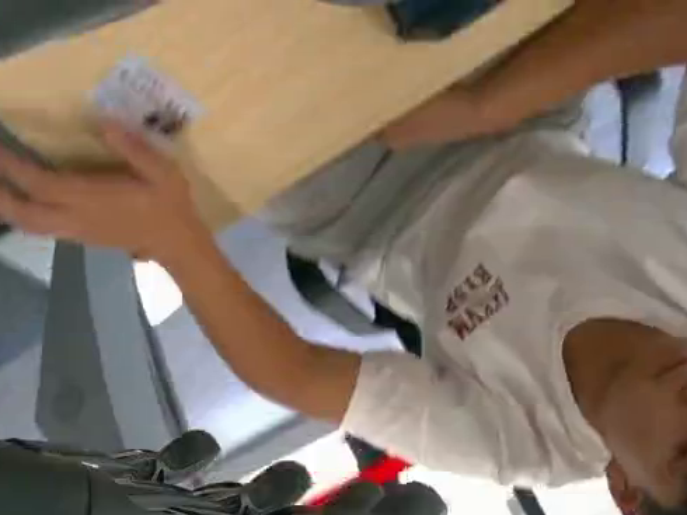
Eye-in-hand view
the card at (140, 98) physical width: 50 millimetres
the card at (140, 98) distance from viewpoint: 472 millimetres
